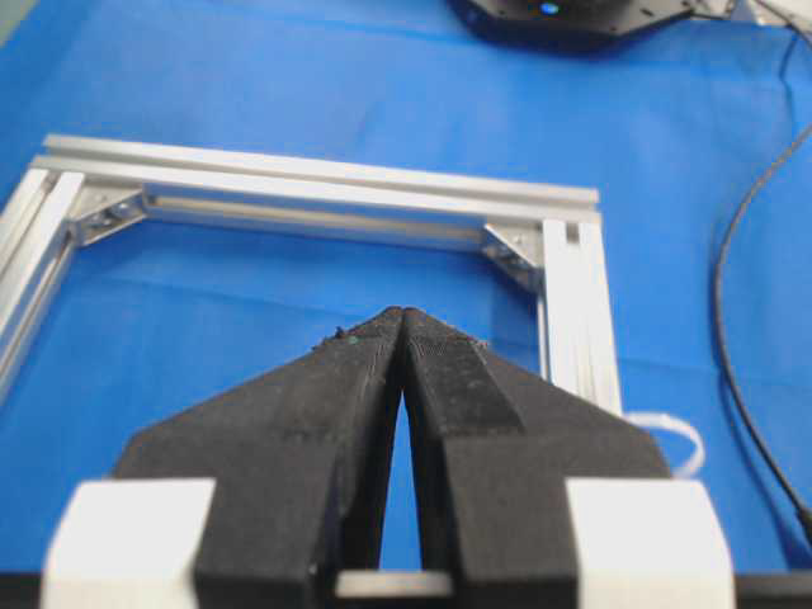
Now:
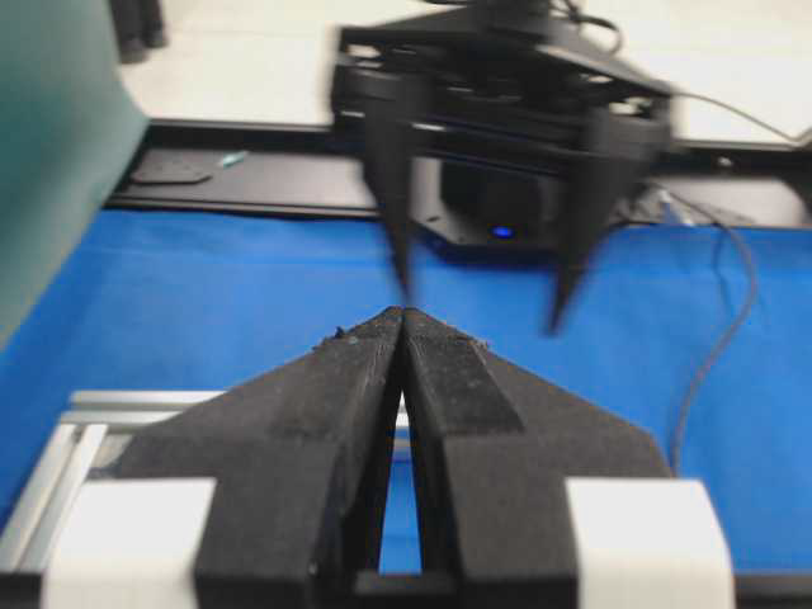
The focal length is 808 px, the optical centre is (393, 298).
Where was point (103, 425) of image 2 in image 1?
[80, 174]
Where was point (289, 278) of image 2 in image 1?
[300, 37]
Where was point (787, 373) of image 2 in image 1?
out of view
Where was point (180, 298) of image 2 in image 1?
[174, 47]
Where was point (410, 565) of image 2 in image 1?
hidden
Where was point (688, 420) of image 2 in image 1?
[736, 237]
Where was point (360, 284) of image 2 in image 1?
[381, 52]
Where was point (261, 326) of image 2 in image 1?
[266, 87]
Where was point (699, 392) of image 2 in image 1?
[751, 209]
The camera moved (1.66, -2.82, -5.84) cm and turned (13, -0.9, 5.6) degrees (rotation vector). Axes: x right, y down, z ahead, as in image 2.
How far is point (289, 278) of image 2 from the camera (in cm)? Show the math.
Match in image 1: (300, 37)
Lens distortion: small
Without the rotation = (300, 37) rotated by (-13, 0.9, -5.6) degrees = (301, 238)
Shift in y = 238 - 278 = -40 px
Pixels from centre = 238 - 298 = -60 px
Depth = (focal length × move down - pixels from centre × move ahead) / shift = (808 × (-2.82) - (-60) × (-5.84)) / (-40) = (-2278.56 - 350.4) / (-40) = -2628.96 / (-40) = 65.7 cm
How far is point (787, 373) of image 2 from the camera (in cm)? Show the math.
Match in image 1: out of view, so can't triangulate
Depth by eye ≈ 55.3 cm
